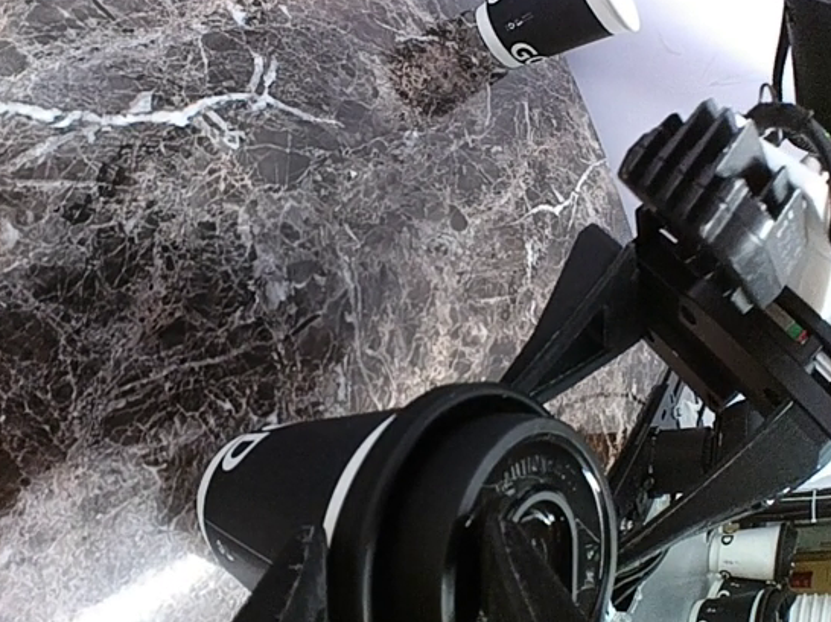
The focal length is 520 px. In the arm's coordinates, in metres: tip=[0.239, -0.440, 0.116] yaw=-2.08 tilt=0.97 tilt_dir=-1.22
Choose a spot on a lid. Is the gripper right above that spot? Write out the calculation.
Lid: at (437, 514)
Spot straight below the gripper: (405, 547)
Gap right in the picture ~ 0.000 m
Gap up in the picture ~ 0.008 m
Picture right, in the arm's axes = (cos(yaw), sin(yaw)) = (cos(-2.08), sin(-2.08)) = (-0.487, -0.873)
Picture up, in the arm's axes = (-sin(yaw), cos(yaw)) = (0.873, -0.487)
Move = gap right * picture right + gap up * picture up = 0.000 * (-0.487, -0.873) + 0.008 * (0.873, -0.487) = (0.007, -0.004) m
Goal = tip + move = (0.239, -0.440) + (0.007, -0.004) = (0.246, -0.444) m
Distance to move = sqrt(0.007**2 + (-0.004)**2) = 0.008 m
Lined up (within 0.02 m)? 0.008 < 0.02, so yes
